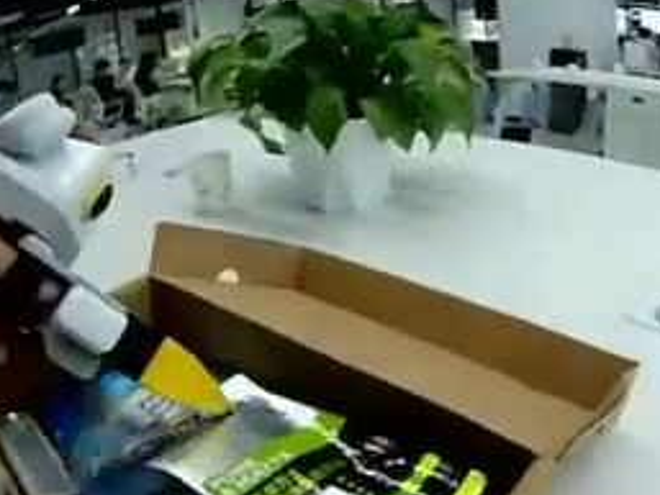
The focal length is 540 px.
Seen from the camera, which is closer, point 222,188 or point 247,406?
point 247,406

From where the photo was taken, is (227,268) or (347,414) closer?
(347,414)

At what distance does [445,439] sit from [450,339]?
6.67 inches

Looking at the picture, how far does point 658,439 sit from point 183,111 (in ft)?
16.97

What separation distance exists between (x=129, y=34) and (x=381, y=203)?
20.053ft

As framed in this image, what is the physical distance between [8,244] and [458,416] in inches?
8.71

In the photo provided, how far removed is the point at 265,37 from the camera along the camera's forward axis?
65.8cm

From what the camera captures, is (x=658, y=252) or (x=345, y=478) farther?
(x=658, y=252)

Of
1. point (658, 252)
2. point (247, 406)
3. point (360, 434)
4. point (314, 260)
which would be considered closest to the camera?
point (360, 434)

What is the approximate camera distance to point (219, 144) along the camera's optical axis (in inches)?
52.12

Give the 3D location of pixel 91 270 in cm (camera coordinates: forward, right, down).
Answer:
(62.6, -29.4, 2.4)

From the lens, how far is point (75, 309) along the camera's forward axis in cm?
23.0

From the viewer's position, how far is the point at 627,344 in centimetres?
39.2

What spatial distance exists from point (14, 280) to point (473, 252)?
467 millimetres

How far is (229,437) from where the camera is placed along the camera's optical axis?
0.784ft

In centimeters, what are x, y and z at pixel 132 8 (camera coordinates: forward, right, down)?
(574.9, -227.2, -292.1)

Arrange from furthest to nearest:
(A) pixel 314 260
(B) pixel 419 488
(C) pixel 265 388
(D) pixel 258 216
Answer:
(D) pixel 258 216 → (A) pixel 314 260 → (C) pixel 265 388 → (B) pixel 419 488

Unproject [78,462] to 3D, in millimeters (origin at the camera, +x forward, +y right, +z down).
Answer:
(259, -138, 117)

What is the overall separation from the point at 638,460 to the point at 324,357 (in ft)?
0.68

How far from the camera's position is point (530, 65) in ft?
16.62

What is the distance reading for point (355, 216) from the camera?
715 mm

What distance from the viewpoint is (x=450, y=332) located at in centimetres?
37.8

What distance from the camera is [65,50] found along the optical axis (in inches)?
218.41
